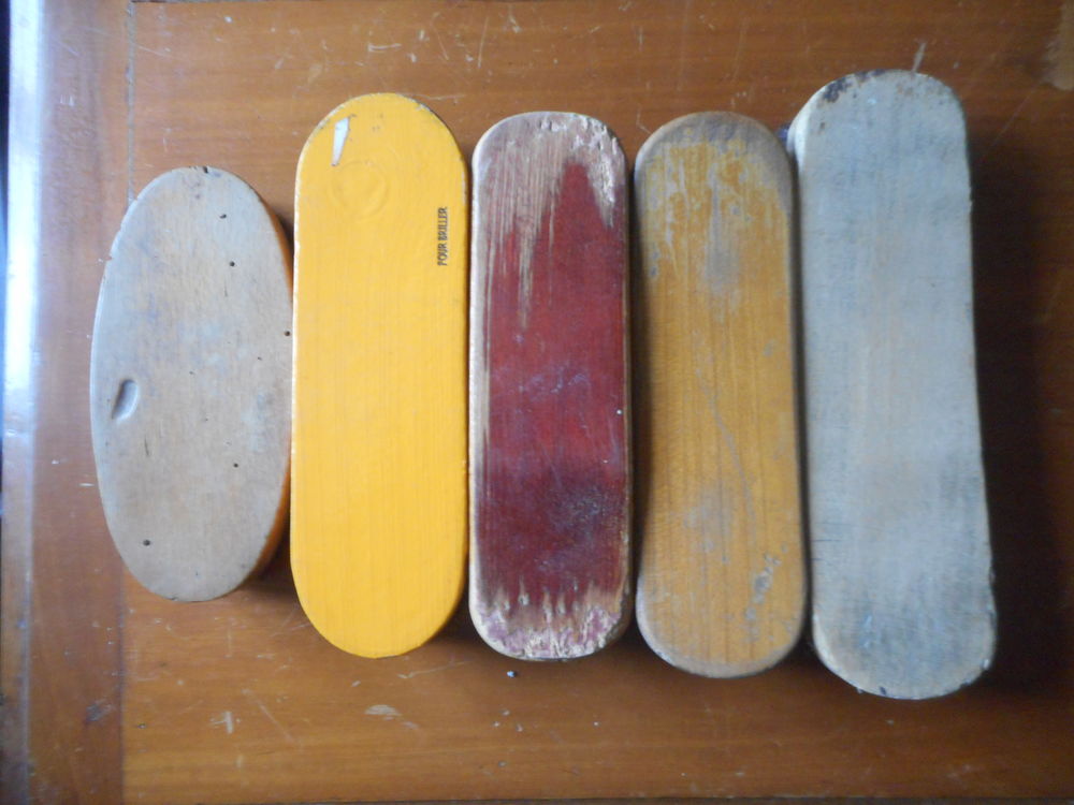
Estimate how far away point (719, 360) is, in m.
0.237
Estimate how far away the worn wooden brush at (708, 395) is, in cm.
25.8
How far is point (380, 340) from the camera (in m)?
0.237
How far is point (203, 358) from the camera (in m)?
0.242
